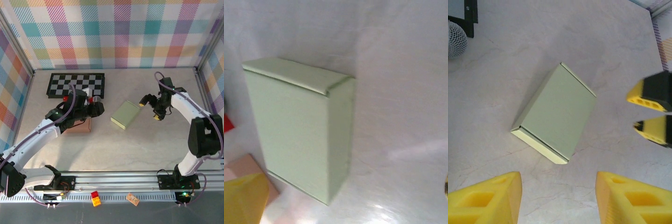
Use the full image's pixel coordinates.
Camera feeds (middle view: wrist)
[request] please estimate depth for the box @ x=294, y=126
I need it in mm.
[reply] 183 mm
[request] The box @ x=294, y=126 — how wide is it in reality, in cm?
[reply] 11.2 cm
